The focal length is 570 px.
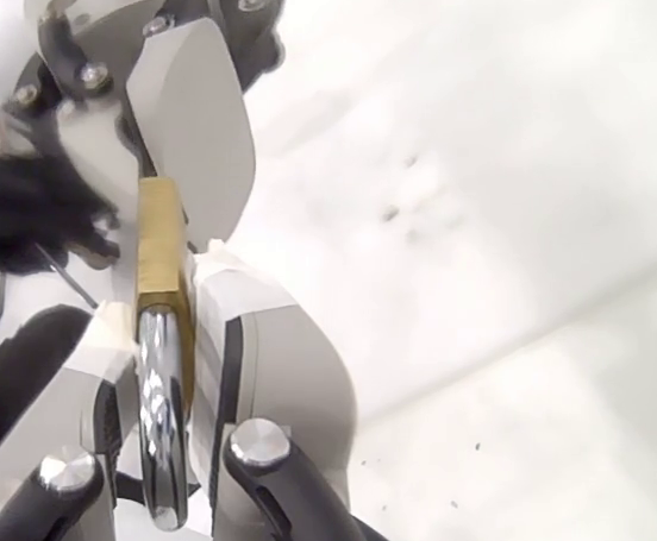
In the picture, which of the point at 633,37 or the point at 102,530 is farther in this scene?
the point at 633,37

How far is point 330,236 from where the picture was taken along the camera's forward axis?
40.2cm

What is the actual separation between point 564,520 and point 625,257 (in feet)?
0.359

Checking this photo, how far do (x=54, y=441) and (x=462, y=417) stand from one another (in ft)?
0.787

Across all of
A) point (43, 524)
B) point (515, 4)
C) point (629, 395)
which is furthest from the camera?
point (515, 4)

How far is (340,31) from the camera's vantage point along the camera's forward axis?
0.466 meters

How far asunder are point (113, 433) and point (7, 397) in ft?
3.769

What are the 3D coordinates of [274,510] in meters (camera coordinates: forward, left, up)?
(0.078, 0.007, -0.033)

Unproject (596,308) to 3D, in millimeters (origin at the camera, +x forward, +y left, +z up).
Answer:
(267, -109, -16)

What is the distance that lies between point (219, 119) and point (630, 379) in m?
0.190

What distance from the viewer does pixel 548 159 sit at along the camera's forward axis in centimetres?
30.6

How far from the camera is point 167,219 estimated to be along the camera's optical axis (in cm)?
12.5

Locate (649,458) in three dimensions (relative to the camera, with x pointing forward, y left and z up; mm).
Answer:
(234, -117, -70)

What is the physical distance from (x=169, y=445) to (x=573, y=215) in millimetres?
239

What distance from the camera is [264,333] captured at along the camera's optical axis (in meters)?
0.097

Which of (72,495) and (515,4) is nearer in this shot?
(72,495)

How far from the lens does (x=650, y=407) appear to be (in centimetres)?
24.0

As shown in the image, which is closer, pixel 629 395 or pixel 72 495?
pixel 72 495

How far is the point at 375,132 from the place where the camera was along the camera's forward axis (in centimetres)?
40.2

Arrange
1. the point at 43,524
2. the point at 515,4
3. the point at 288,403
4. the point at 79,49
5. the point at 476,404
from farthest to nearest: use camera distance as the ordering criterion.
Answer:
1. the point at 515,4
2. the point at 476,404
3. the point at 79,49
4. the point at 288,403
5. the point at 43,524

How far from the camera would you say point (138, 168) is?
147mm

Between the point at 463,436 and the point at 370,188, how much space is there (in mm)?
169

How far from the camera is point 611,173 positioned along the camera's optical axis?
28.3 cm
